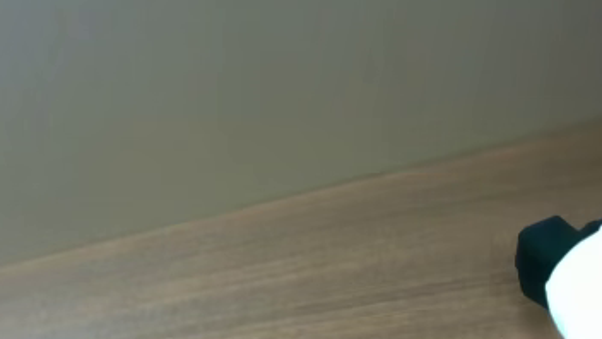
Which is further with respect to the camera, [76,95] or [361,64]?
[76,95]

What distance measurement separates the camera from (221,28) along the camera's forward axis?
0.571 meters

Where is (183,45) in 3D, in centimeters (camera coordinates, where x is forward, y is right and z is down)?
(58.2, -12.1, -12.7)

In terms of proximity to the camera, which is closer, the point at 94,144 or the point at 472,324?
the point at 472,324

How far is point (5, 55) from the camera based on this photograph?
60.4 cm

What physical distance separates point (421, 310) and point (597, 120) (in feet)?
1.052

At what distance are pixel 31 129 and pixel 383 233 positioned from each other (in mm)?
425

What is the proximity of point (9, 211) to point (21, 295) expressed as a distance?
0.405 feet

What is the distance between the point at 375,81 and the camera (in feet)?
1.902

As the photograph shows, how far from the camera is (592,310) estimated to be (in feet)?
1.001

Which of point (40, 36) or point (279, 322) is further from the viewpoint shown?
point (40, 36)

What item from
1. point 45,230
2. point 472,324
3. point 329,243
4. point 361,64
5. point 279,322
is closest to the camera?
point 472,324

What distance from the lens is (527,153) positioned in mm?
565

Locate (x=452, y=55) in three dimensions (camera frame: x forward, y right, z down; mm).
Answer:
(561, 150, -112)

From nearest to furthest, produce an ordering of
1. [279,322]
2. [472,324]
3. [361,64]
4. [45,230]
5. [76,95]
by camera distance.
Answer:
[472,324] < [279,322] < [361,64] < [76,95] < [45,230]

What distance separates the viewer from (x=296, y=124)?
609mm

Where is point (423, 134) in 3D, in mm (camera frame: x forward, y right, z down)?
(601, 131, -37)

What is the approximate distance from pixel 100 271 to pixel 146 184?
0.114 metres

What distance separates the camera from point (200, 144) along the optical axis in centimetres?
63.1

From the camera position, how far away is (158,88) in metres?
0.606

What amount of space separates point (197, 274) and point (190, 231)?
0.360 ft

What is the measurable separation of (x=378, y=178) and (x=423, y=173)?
50mm

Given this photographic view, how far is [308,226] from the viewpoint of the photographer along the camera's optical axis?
0.567 metres
